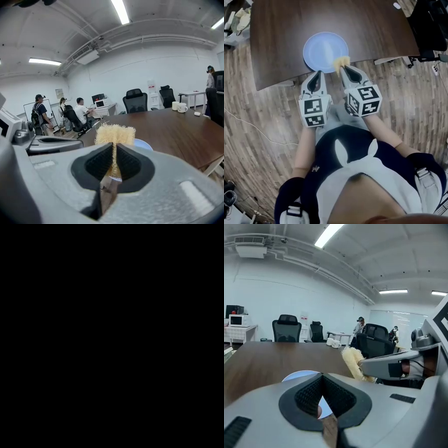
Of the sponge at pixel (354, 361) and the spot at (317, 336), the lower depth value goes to the sponge at pixel (354, 361).
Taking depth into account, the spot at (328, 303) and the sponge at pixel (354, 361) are three hundred seventy-four centimetres apart.
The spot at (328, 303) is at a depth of three hundred fifty centimetres.
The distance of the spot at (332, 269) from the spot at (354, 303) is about two hundred fifty-one centimetres.
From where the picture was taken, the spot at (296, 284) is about two hundred forty centimetres away.
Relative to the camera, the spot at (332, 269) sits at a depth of two hundred ninety-six centimetres.
